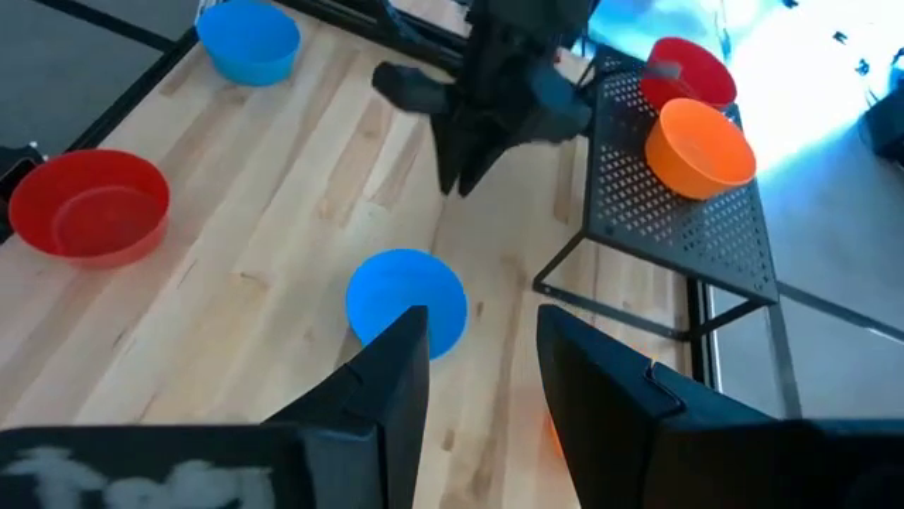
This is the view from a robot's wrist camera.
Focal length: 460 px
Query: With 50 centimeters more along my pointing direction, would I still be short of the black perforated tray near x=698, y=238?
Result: No
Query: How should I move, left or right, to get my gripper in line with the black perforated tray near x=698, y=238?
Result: Right
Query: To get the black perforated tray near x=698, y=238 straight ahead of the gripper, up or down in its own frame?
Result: Down
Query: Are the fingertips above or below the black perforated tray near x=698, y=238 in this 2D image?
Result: Below
